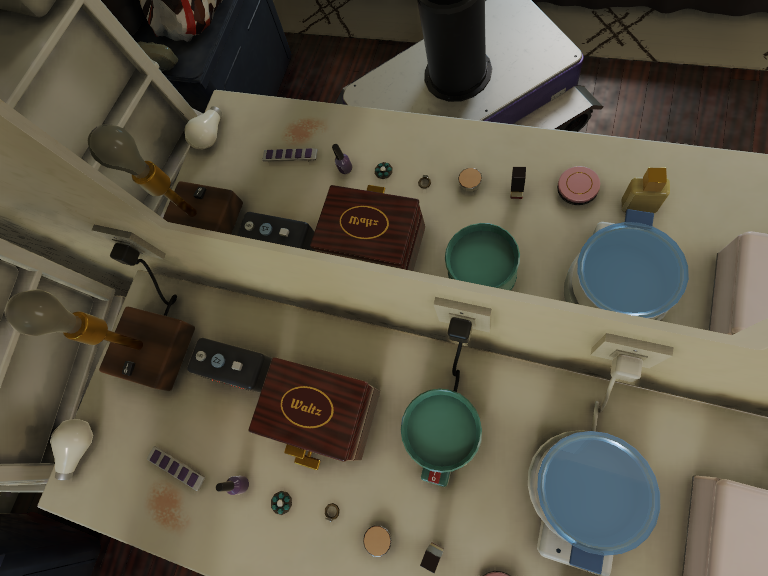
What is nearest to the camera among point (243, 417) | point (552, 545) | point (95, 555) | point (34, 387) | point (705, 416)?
point (552, 545)

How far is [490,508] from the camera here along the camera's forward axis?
0.722 metres

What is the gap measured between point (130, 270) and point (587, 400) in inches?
36.96

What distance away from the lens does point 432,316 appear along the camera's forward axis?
2.389ft

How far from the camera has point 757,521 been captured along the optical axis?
1.910ft

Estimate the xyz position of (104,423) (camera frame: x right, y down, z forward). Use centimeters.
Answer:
(-48.7, 23.6, 87.7)

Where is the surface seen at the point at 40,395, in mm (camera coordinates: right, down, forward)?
(-663, 207, 972)

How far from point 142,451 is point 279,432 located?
30.2 centimetres

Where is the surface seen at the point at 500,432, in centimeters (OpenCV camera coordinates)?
(17.4, 21.5, 75.1)

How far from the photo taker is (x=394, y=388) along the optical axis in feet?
2.628

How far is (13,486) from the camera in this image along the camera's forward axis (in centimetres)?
100.4

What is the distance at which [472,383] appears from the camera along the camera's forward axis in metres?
0.781

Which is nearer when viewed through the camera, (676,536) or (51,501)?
(676,536)

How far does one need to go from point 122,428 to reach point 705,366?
88.6cm

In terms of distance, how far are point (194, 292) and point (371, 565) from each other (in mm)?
549

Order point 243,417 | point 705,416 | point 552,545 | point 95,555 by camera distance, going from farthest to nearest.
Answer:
point 95,555 → point 243,417 → point 705,416 → point 552,545

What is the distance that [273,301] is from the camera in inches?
35.05

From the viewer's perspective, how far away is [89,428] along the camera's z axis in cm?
85.4

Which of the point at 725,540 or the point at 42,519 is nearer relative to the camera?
the point at 725,540

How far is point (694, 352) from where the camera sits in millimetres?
552

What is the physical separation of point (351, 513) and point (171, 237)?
0.481 metres

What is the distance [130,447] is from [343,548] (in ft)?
1.322
